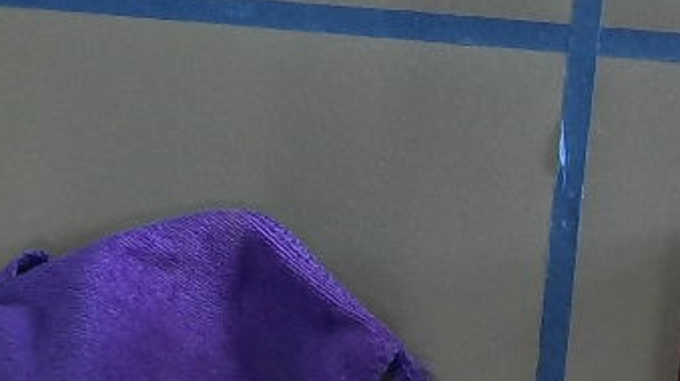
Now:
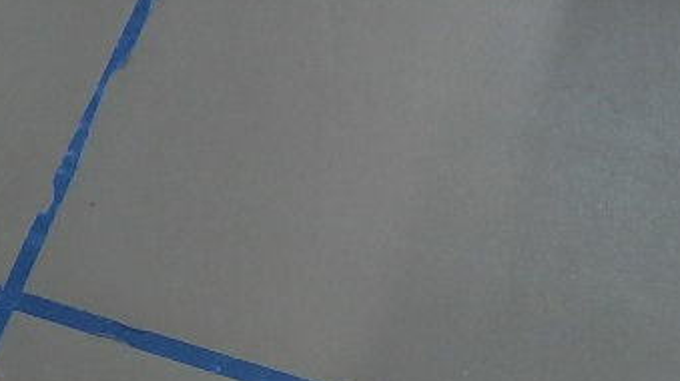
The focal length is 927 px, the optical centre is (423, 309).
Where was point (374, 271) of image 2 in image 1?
out of view
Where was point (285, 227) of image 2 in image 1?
out of view
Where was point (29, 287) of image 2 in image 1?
out of view
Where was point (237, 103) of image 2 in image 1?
out of view
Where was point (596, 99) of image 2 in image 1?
out of view
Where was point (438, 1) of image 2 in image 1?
out of view
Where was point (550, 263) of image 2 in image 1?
out of view
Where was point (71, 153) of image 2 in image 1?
out of view
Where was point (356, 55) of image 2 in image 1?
out of view
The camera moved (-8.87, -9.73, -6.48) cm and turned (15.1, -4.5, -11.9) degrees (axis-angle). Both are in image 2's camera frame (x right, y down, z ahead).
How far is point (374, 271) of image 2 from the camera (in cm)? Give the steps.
Match in image 1: out of view, so can't triangulate
Estimated depth ≈ 44.2 cm
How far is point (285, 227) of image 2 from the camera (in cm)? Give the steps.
Match in image 1: out of view, so can't triangulate
Estimated depth ≈ 45.1 cm
